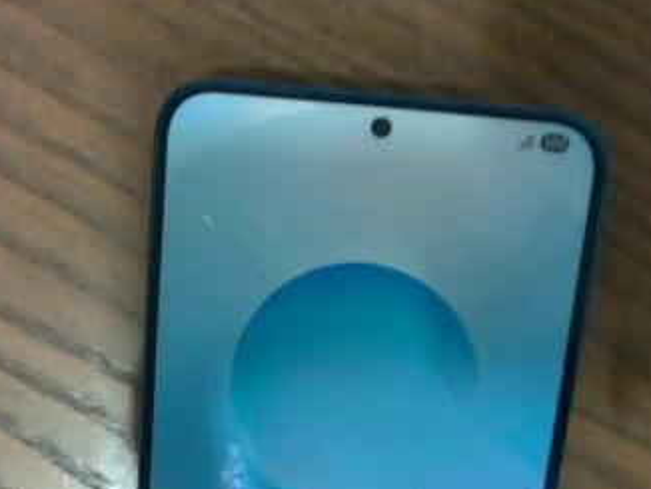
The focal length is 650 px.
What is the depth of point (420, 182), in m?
0.107
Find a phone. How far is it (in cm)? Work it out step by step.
Pixel: (372, 256)
Opposite edges: (145, 385), (568, 406)
Size in the image = sqrt((568 - 145)^2 + (406 - 385)^2) = 424 px
Real size ≈ 7.4 cm
Depth = focal length * real size / size in the image = 650 * 7.4 / 424 = 11.3 cm
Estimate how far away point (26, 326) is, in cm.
12.2
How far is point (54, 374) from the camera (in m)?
0.123
